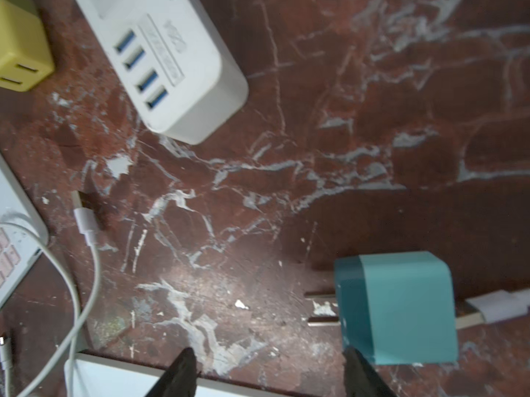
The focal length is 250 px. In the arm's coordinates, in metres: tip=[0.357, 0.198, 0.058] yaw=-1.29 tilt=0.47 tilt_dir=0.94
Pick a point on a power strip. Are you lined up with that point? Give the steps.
Power strip: pixel (171, 67)
Spot straight below the gripper: (295, 303)
Gap right in the image ≈ -0.053 m
Gap up in the image ≈ 0.112 m
Image right, in the arm's axes = (cos(yaw), sin(yaw)) = (cos(-1.29), sin(-1.29)) = (0.277, -0.961)
Image up, in the arm's axes = (-sin(yaw), cos(yaw)) = (0.961, 0.277)
Move = gap right × image right + gap up × image up = -0.053 × (0.277, -0.961) + 0.112 × (0.961, 0.277) = (0.093, 0.082) m
Goal = tip + move = (0.357, 0.198) + (0.093, 0.082) = (0.450, 0.280) m
Length of the move = √(0.093² + 0.082²) = 0.124 m
Lined up (within 0.02 m)? 0.124 ≥ 0.02, so no
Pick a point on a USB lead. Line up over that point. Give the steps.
USB lead: pixel (504, 306)
Spot straight below the gripper: (295, 303)
Gap right in the image ≈ 0.090 m
Gap up in the image ≈ 0.016 m
Image right, in the arm's axes = (cos(yaw), sin(yaw)) = (cos(-1.29), sin(-1.29)) = (0.277, -0.961)
Image up, in the arm's axes = (-sin(yaw), cos(yaw)) = (0.961, 0.277)
Move = gap right × image right + gap up × image up = 0.090 × (0.277, -0.961) + 0.016 × (0.961, 0.277) = (0.040, -0.082) m
Goal = tip + move = (0.357, 0.198) + (0.040, -0.082) = (0.397, 0.116) m
Length of the move = √(0.040² + (-0.082)²) = 0.091 m
Lined up before the move (within 0.02 m)? 0.091 ≥ 0.02, so no
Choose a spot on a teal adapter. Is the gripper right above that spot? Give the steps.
Teal adapter: pixel (401, 308)
Spot straight below the gripper: (295, 303)
Gap right in the image ≈ 0.049 m
Gap up in the image ≈ 0.015 m, after correcting for the viewing angle (in raw pixels, the point is below the landing spot)
Image right, in the arm's axes = (cos(yaw), sin(yaw)) = (cos(-1.29), sin(-1.29)) = (0.277, -0.961)
Image up, in the arm's axes = (-sin(yaw), cos(yaw)) = (0.961, 0.277)
Move = gap right × image right + gap up × image up = 0.049 × (0.277, -0.961) + 0.015 × (0.961, 0.277) = (0.028, -0.043) m
Goal = tip + move = (0.357, 0.198) + (0.028, -0.043) = (0.385, 0.155) m
Length of the move = √(0.028² + (-0.043)²) = 0.051 m
Lined up (within 0.02 m)? 0.051 ≥ 0.02, so no
